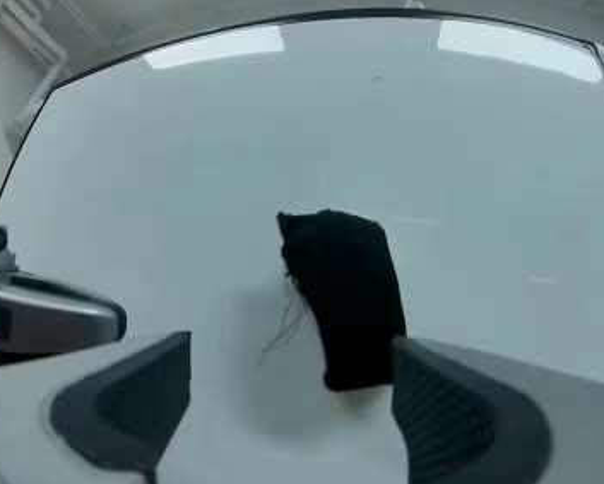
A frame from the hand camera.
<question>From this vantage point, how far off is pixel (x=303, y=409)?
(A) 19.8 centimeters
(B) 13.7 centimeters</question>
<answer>(A) 19.8 centimeters</answer>
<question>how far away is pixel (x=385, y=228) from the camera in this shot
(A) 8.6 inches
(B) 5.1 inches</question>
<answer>(A) 8.6 inches</answer>
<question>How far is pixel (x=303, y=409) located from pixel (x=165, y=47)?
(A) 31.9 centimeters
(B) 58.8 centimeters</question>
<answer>(B) 58.8 centimeters</answer>
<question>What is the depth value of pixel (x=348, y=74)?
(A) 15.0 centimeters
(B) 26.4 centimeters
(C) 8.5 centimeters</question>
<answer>(B) 26.4 centimeters</answer>
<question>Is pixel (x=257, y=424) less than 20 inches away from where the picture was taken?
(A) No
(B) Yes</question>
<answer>(B) Yes</answer>
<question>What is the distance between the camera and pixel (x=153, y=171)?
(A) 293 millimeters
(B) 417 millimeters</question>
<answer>(A) 293 millimeters</answer>
